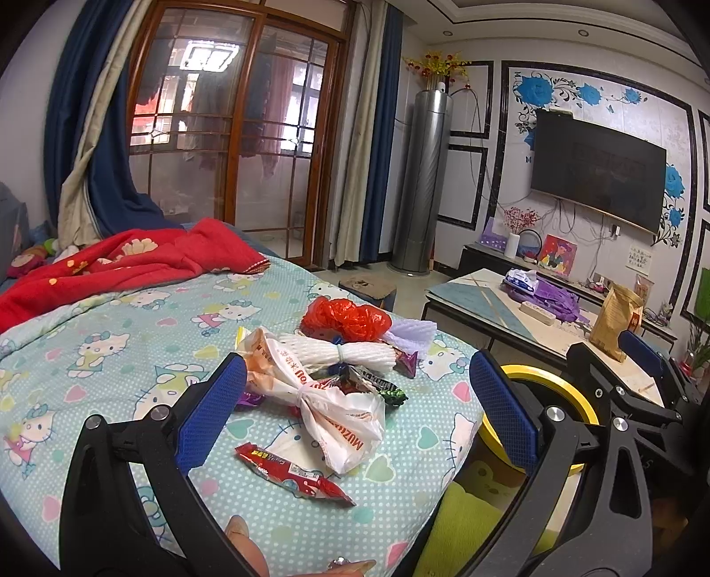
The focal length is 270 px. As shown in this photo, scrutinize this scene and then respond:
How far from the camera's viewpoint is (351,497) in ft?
0.58

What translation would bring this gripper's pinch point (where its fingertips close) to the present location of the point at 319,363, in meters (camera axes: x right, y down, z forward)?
(-0.039, 0.055, 0.165)

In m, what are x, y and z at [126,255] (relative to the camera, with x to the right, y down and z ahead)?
(-0.553, -0.067, 0.490)

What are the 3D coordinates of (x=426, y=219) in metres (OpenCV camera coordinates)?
(0.665, -0.587, 2.439)

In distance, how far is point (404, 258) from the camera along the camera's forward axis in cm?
258.3

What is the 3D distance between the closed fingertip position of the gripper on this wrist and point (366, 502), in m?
0.15

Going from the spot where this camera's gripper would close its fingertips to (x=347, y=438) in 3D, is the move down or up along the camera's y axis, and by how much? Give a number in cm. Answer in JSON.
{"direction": "down", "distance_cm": 10.0}

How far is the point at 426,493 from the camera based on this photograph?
0.19m

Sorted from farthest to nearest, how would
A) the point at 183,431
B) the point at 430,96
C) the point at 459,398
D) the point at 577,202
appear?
the point at 430,96
the point at 577,202
the point at 459,398
the point at 183,431

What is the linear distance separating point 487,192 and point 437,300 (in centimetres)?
177.7

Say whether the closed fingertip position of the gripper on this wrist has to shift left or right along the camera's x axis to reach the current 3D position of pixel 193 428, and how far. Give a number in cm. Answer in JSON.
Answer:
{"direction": "left", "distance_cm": 4.8}

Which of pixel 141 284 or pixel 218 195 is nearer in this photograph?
pixel 141 284

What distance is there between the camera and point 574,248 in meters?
1.69

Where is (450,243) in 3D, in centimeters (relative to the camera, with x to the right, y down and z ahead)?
(95.7, -40.1, 260.7)

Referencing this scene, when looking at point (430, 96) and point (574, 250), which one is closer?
point (574, 250)

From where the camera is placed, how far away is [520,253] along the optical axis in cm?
202.8

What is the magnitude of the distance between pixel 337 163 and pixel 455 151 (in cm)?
120.0

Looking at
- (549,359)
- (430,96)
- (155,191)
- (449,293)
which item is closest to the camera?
(549,359)

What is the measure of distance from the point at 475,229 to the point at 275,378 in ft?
8.34

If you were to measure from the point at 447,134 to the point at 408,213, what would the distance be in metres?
0.88

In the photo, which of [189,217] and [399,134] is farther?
[399,134]

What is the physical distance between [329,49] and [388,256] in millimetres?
2161

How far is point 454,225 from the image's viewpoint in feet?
8.34

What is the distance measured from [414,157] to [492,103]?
3.301 feet

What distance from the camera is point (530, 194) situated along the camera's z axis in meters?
1.91

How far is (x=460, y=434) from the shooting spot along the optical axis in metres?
0.26

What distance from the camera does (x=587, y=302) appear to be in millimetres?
1395
